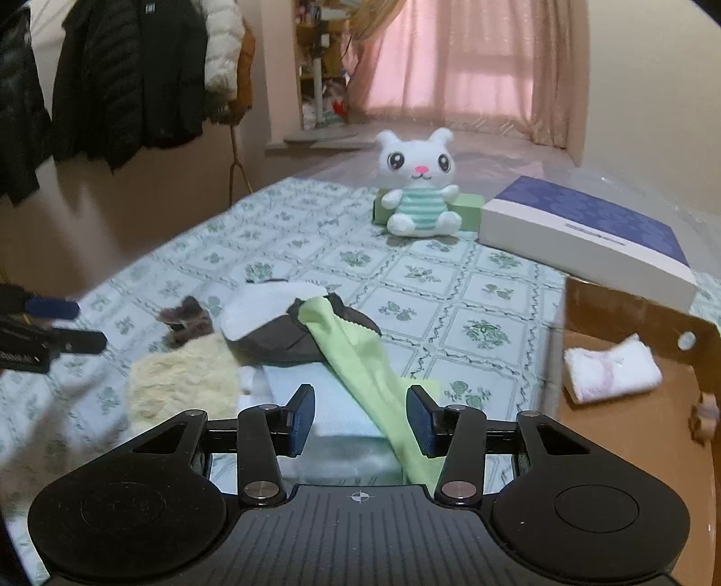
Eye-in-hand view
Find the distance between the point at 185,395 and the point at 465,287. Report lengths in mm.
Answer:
Measured point to point, the point at 185,395 and the point at 465,287 are 328 mm apart.
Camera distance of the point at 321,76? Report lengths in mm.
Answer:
The point at 321,76 sits 1381 mm from the camera.
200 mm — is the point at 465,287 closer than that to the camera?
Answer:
Nope
